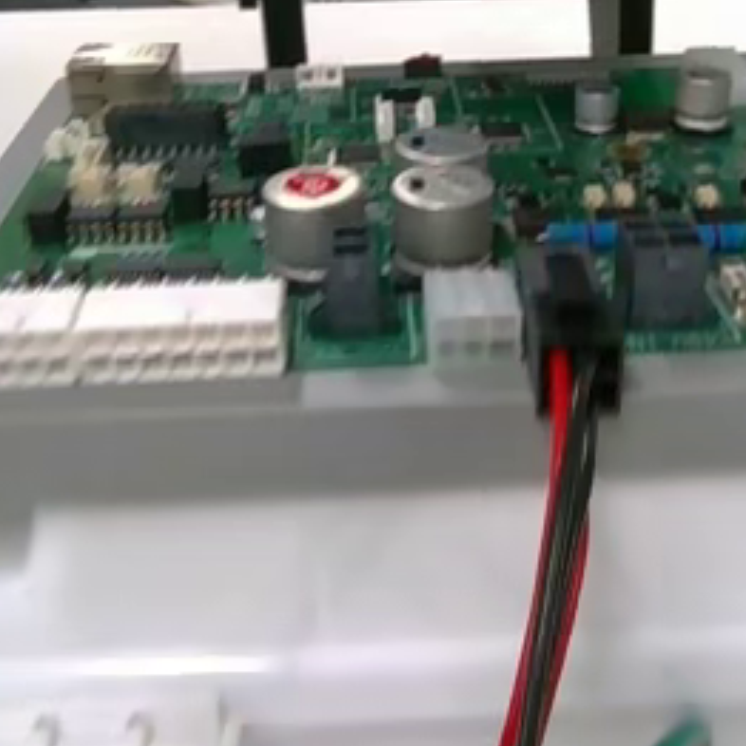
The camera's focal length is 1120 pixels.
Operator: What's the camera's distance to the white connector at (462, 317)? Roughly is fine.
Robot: 17cm
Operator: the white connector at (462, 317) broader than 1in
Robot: Nope
